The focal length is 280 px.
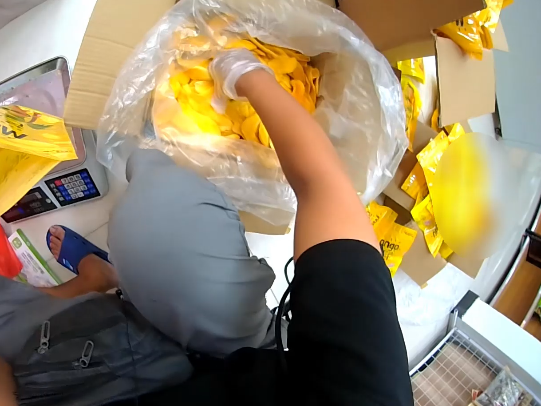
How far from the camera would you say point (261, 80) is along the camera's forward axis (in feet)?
1.286

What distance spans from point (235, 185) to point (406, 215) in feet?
1.825

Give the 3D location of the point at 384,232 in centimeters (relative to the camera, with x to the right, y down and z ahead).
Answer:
(36.6, 8.8, 81.3)

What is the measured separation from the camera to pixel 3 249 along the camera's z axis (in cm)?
40.8

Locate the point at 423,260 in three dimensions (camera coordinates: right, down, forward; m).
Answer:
(0.555, 0.193, 0.855)

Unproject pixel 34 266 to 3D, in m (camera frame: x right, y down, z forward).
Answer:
(-0.594, 0.165, 0.494)

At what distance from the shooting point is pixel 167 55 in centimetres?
34.5

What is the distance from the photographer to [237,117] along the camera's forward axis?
528 mm

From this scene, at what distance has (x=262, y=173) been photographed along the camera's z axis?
51.0 centimetres

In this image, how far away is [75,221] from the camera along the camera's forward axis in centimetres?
53.2

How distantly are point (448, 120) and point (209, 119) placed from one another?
45.4 cm

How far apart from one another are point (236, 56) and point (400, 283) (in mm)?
901

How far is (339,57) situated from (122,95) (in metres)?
0.430

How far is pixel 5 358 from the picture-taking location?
0.512ft

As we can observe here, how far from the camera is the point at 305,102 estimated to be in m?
0.593

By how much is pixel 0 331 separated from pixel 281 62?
72.1 cm

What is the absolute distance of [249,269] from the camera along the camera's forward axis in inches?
11.85
